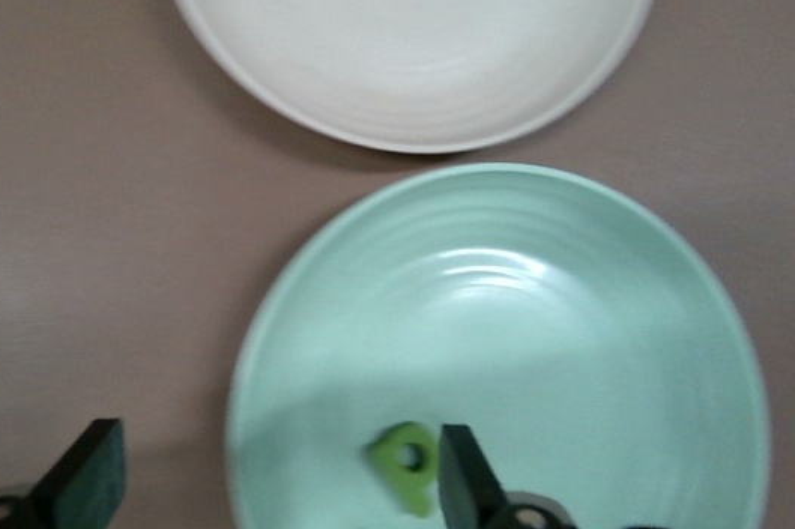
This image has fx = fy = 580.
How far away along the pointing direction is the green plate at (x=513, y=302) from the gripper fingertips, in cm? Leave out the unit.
7.3
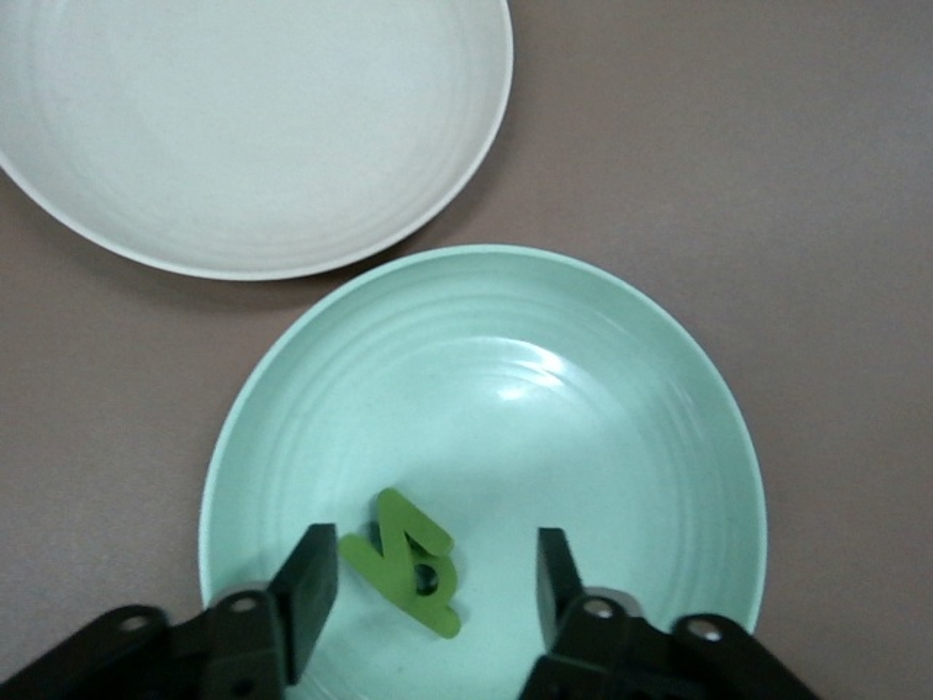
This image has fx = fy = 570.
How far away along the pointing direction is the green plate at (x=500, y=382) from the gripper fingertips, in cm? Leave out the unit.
6.3
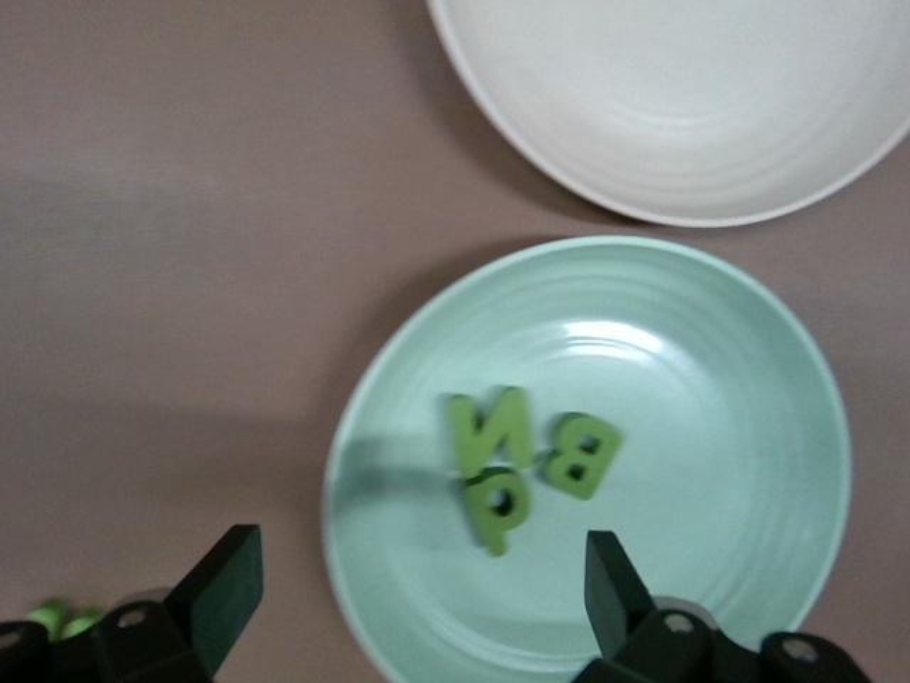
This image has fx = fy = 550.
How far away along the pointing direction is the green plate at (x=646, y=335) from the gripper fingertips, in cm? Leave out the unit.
5.5
